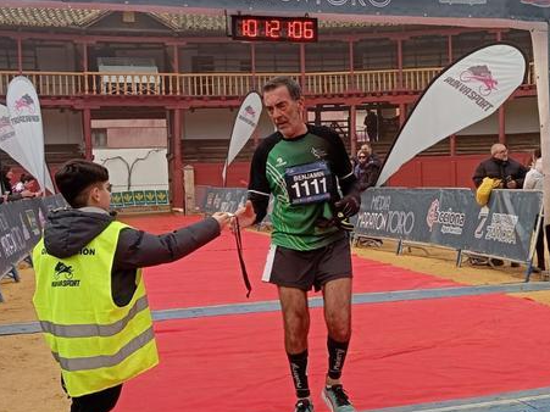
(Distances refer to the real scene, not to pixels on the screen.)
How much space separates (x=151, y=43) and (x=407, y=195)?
2367cm

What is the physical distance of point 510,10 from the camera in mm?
9005

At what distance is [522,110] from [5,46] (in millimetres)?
21986

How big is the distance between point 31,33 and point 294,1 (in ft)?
90.5

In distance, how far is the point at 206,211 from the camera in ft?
93.7

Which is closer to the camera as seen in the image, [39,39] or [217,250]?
[217,250]

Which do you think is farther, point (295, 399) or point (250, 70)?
point (250, 70)

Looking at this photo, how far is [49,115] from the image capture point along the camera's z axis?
34.7 meters

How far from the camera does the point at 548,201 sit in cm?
938

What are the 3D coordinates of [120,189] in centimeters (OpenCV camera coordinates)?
(-605, -66, 3202)

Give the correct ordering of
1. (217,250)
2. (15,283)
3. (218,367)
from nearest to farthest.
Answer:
1. (218,367)
2. (15,283)
3. (217,250)

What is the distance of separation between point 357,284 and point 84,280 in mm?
6893

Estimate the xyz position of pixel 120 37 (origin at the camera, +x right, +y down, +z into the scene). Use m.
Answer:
(-6.58, -7.23, 34.59)

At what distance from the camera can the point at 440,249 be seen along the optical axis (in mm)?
13746

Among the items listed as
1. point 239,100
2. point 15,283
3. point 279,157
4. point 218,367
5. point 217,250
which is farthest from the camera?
point 239,100

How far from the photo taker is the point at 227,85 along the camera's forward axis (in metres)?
34.2

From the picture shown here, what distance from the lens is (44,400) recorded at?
5.24 meters

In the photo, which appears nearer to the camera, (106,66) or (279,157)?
(279,157)

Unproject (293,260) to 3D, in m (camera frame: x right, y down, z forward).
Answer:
(0.10, 0.29, 4.26)

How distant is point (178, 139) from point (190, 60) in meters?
4.51

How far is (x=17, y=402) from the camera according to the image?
5216 millimetres

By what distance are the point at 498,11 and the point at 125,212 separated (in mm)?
24261

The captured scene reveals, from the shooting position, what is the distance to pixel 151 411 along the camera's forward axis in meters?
4.74
